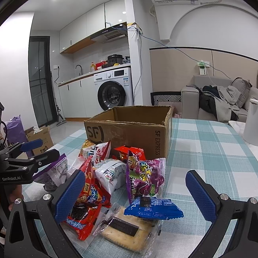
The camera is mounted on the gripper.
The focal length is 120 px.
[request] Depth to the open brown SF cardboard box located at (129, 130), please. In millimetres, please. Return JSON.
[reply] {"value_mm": 245}
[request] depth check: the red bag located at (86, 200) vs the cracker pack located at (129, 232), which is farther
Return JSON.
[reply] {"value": "red bag"}
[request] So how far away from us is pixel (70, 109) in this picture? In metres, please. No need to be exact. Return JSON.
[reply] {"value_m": 2.60}
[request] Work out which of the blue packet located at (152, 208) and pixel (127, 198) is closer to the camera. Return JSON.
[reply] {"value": "blue packet located at (152, 208)"}
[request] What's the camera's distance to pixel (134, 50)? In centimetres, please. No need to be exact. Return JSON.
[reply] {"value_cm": 143}
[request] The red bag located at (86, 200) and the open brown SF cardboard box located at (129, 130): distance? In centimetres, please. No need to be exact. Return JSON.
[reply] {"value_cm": 15}
